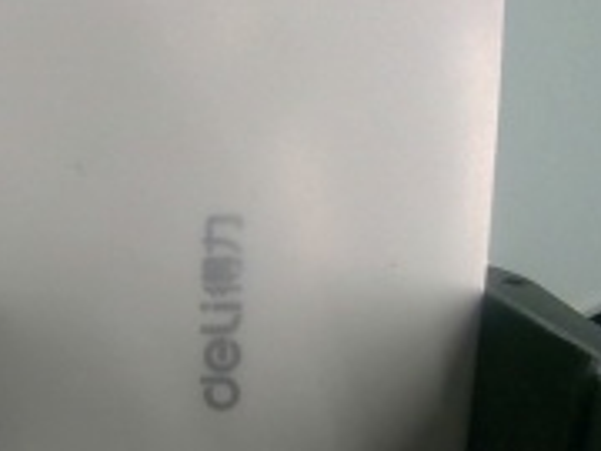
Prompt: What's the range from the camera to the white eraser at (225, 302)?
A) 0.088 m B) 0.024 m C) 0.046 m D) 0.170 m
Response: A

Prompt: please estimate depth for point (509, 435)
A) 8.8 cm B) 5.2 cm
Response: A

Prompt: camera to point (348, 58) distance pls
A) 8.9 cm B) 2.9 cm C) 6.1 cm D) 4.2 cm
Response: A

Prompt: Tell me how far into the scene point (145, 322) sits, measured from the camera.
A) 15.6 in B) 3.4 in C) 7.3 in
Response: B

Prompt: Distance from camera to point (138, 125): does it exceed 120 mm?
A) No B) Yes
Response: A

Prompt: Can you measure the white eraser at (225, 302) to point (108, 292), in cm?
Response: 1.4 cm

